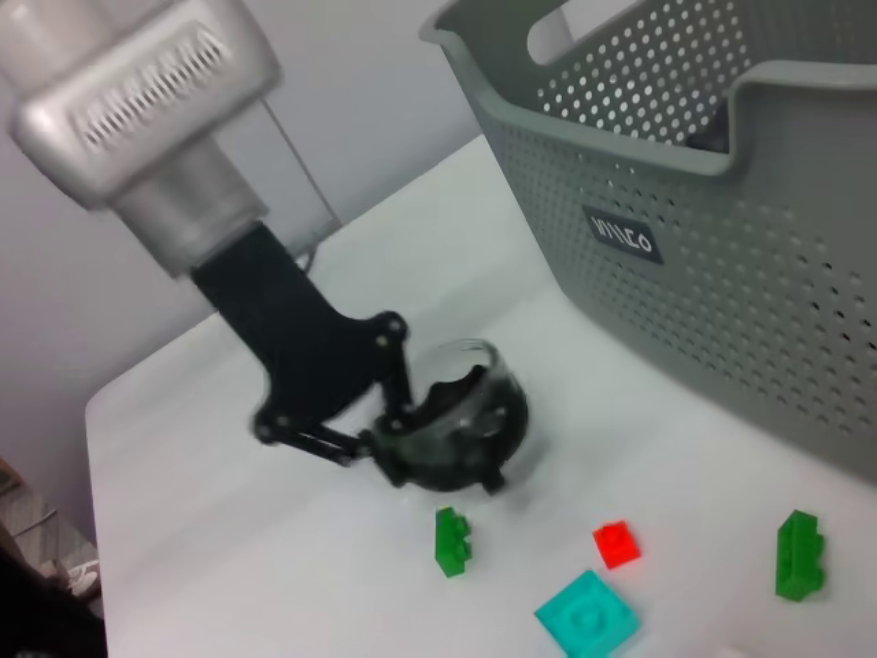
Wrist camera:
Would nudging the green block at (799,542) rightward in the camera's view give it more room from the blue block at (585,617)? -> Yes.
If a divider were set up midway between the green block at (799,542) and the dark red block at (617,544), which compartment would the green block at (799,542) end up in, from the camera's view: right or left? -> Right.
